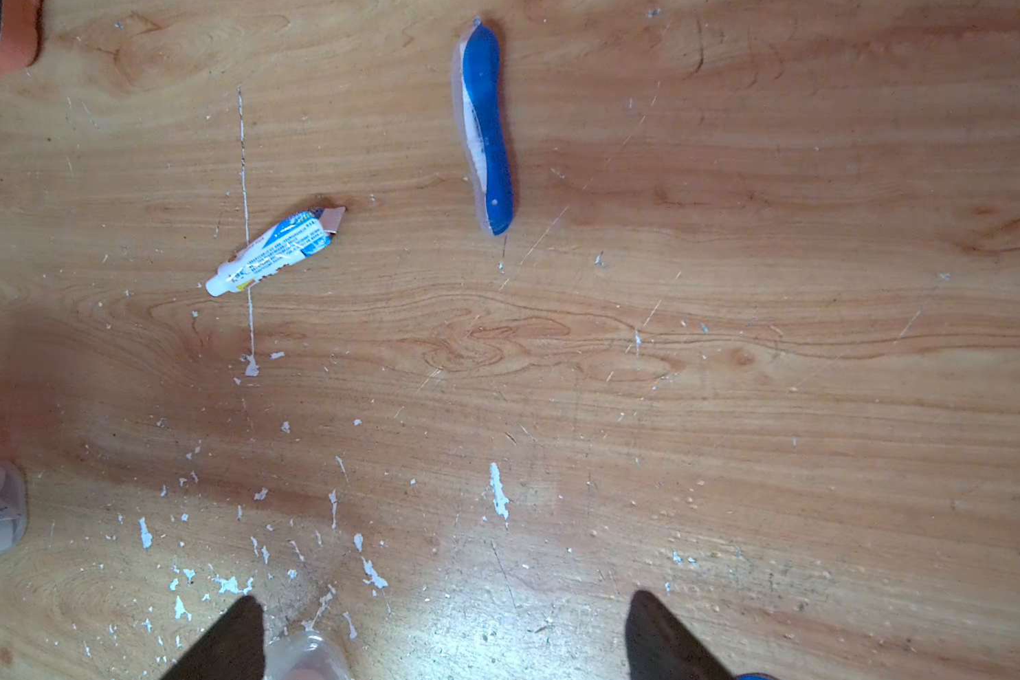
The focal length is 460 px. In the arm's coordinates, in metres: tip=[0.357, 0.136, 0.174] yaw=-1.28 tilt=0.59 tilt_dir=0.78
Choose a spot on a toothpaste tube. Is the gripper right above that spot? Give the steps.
Toothpaste tube: at (298, 238)
Going straight down, the gripper lands at: (539, 474)
Error right in the image ≈ -0.137 m
Error up in the image ≈ 0.125 m
Image right, in the arm's axes = (cos(yaw), sin(yaw)) = (cos(-1.28), sin(-1.28)) = (0.287, -0.958)
Image up, in the arm's axes = (-sin(yaw), cos(yaw)) = (0.958, 0.287)
Move = error right * image right + error up * image up = -0.137 * (0.287, -0.958) + 0.125 * (0.958, 0.287) = (0.080, 0.167) m
New position = tip + move = (0.357, 0.136) + (0.080, 0.167) = (0.437, 0.303) m
Length of the move = sqrt(0.080^2 + 0.167^2) = 0.185 m
Lined up (within 0.02 m)? 0.185 >= 0.02, so no
